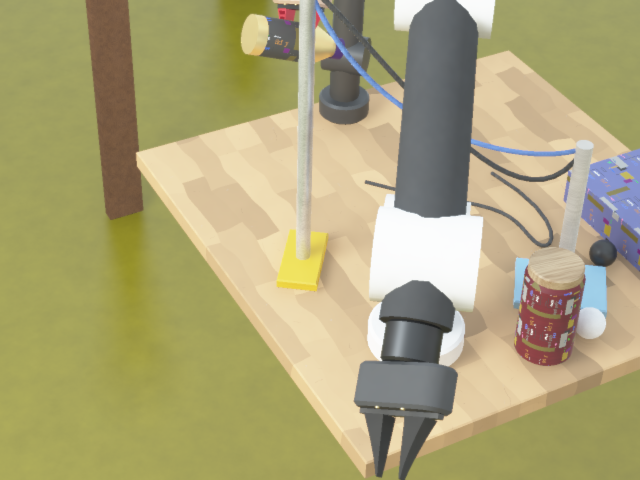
Depth-wise, of point (x=479, y=93) and the ball seen at (x=590, y=323), the nearer is the ball seen at (x=590, y=323).
Depth-wise, of point (x=25, y=396) and the jar seen at (x=550, y=306), the nearer is the jar seen at (x=550, y=306).
The camera depth at point (x=222, y=239) is 6.6 ft.
The depth gap between point (x=559, y=353) and the farther point (x=608, y=165) is 0.9 ft.
The bottle seen at (x=283, y=39) appears at a camera distance of 6.0 ft.
Taking depth into account, the ball seen at (x=590, y=323) and the jar seen at (x=550, y=306) are 0.4 ft apart.
The estimated depth of point (x=348, y=41) from the camera is 7.1 ft.
The z-distance from the camera to point (x=527, y=243) is 6.6 ft.
